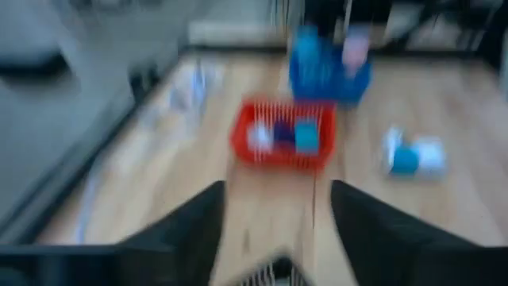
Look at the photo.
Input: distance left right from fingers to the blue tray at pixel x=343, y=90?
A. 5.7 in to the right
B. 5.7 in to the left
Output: A
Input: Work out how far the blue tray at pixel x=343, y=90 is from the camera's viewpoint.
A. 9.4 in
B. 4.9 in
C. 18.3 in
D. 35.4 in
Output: C
